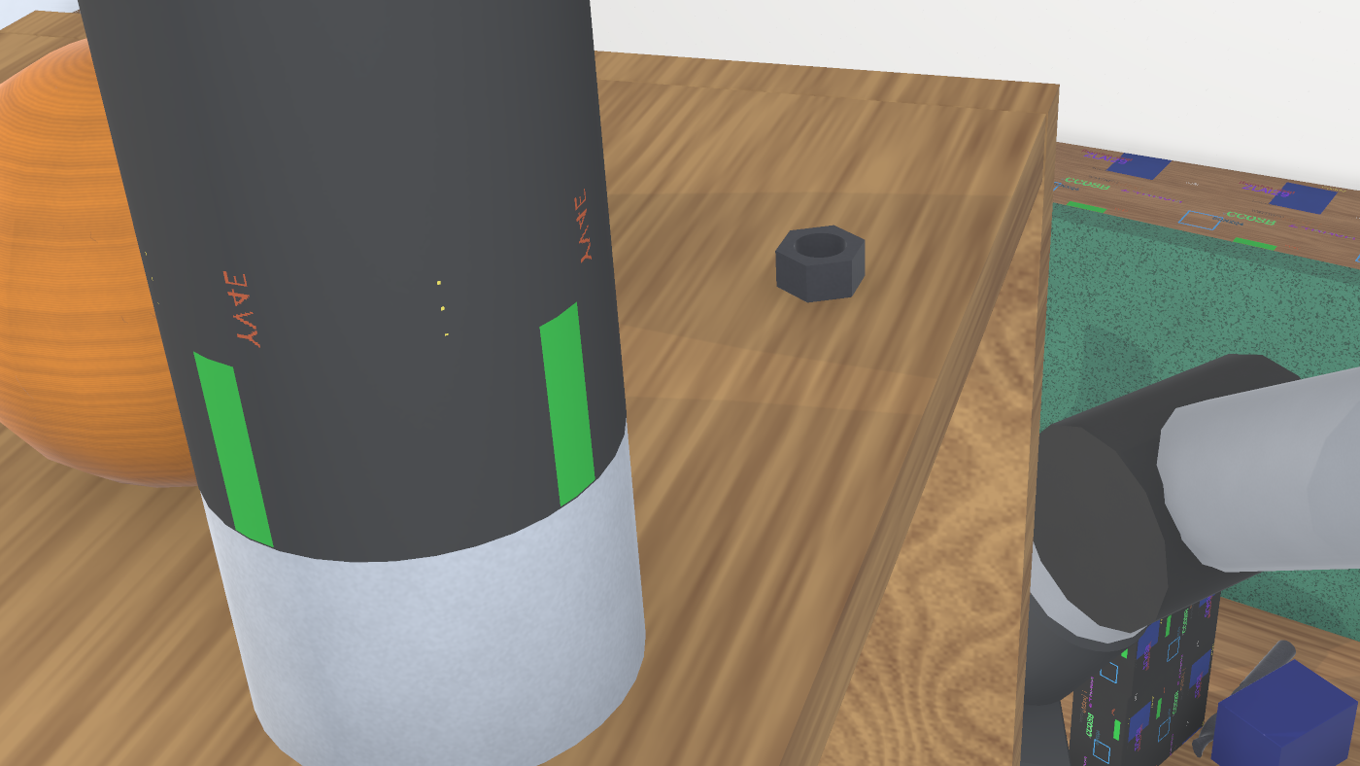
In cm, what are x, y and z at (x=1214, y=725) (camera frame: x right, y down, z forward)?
(32.2, 20.6, 105.9)

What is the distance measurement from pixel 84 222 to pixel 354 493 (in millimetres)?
78

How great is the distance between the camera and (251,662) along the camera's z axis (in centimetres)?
24.7

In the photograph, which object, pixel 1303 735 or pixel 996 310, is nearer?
pixel 996 310

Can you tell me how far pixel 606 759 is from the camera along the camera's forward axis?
24.6 cm

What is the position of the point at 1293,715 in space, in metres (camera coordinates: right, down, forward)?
(0.353, 0.191, 1.011)

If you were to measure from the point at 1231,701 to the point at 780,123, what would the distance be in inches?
27.96

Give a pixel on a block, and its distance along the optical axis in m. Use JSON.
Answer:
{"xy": [1284, 721], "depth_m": 1.008}

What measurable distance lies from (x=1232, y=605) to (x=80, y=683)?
1015 mm

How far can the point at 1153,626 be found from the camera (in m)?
0.969

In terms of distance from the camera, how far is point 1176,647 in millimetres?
1002

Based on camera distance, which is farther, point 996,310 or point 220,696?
point 996,310

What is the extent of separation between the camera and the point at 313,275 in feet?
0.657

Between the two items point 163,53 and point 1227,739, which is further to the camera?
point 1227,739

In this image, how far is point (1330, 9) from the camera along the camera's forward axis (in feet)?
10.920

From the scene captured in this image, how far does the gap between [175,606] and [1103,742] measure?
82.1cm

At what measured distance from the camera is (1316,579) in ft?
3.694

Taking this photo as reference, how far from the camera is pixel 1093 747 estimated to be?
1.023m
